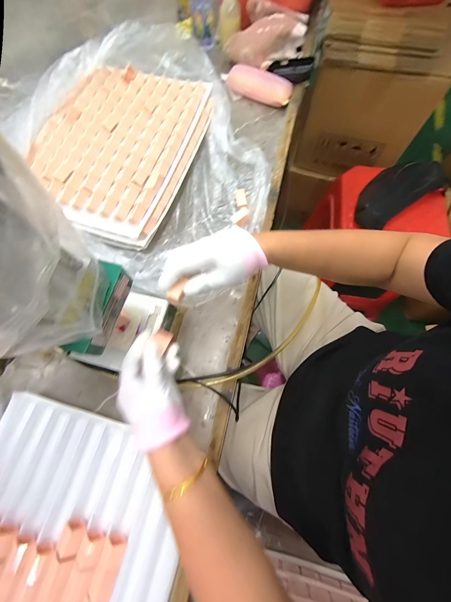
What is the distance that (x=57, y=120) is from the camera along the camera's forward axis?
0.509 m

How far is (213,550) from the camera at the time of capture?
23.0cm

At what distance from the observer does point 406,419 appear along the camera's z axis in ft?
0.737

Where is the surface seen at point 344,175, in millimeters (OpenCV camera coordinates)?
(348, -365, 713)

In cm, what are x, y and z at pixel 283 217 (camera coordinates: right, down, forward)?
(25.7, -37.1, 108.8)

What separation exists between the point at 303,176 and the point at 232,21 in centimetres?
46.3

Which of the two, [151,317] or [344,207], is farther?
[344,207]

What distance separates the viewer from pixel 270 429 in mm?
441

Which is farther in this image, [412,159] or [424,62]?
[412,159]

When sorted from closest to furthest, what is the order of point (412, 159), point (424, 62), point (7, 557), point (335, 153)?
point (7, 557) < point (424, 62) < point (335, 153) < point (412, 159)

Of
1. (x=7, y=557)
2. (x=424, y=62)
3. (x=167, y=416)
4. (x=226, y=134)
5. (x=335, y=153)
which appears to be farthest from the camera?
(x=335, y=153)

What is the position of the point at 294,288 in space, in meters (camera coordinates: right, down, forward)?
(0.149, -0.026, 0.527)

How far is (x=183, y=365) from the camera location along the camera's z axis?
40.6cm

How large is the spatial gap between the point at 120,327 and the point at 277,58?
2.253 ft

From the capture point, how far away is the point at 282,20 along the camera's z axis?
53.0 centimetres

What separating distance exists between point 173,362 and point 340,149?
848 millimetres

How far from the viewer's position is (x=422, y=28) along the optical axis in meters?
0.522

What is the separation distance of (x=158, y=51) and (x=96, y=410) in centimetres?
72.2

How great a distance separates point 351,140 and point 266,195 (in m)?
0.534

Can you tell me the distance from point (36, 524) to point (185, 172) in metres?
0.630

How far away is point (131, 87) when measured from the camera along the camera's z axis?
0.523 metres

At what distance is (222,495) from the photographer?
0.877ft

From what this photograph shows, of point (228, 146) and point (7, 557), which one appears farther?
point (228, 146)
